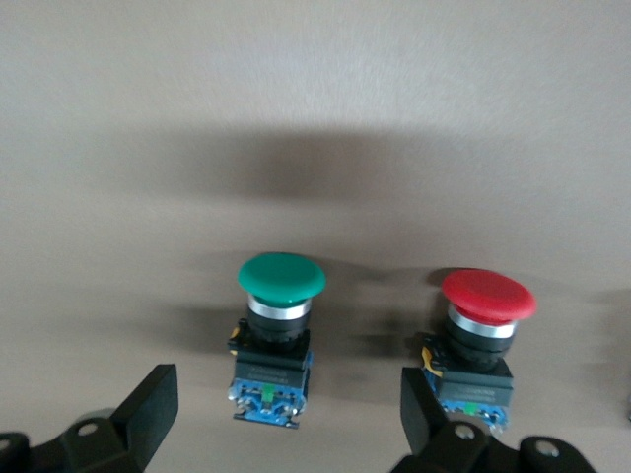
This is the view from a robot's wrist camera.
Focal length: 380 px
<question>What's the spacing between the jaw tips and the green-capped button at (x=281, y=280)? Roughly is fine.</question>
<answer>approximately 4 cm</answer>
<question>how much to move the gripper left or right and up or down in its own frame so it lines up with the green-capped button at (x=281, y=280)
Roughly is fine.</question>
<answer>left 1 cm / up 4 cm</answer>
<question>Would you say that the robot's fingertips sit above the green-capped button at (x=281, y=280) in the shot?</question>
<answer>no</answer>
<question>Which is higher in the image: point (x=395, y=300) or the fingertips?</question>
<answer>point (x=395, y=300)</answer>
